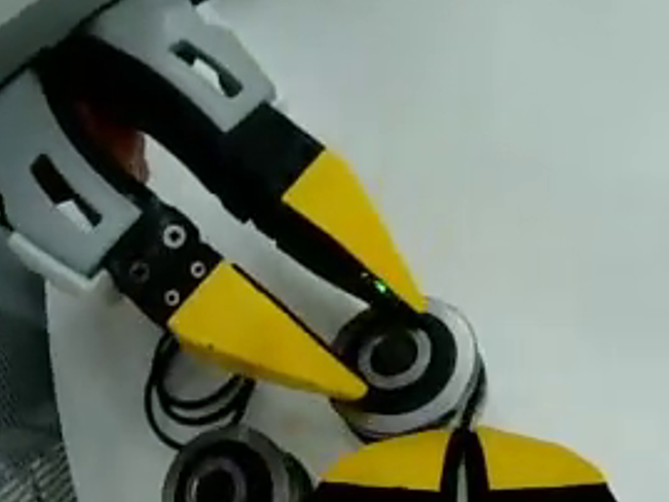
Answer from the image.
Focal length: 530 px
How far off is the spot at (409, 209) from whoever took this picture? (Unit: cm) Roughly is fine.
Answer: 19 centimetres.
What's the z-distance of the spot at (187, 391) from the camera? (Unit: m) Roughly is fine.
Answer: 0.18 metres.
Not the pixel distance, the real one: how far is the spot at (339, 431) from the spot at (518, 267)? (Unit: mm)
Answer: 75 millimetres.
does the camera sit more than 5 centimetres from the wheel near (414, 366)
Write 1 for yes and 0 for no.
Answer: 1
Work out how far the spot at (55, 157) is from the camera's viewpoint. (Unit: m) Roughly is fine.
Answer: 0.12 metres.
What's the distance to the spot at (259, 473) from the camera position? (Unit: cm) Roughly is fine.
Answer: 13 centimetres.
